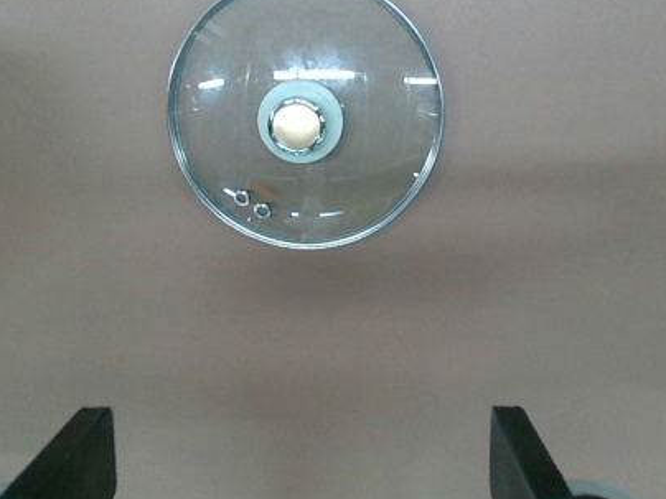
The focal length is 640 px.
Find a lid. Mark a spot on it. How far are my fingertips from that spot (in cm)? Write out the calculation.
Where the fingertips would meet: pixel (304, 421), depth ≈ 16.4 cm
Lid: pixel (304, 91), depth ≈ 52.9 cm
Forward = object depth - fingertip depth = 52.9 - 16.4 = 36.5 cm
Right of the fingertips ≈ -2.3 cm
Down from the fingertips ≈ -13.6 cm
Straight-line distance = √(forward² + right² + down²) = √(36.5² + (-2.3)² + (-13.6)²) = 39.0 cm
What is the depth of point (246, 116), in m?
0.555
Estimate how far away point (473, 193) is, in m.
0.562
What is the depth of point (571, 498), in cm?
11.1
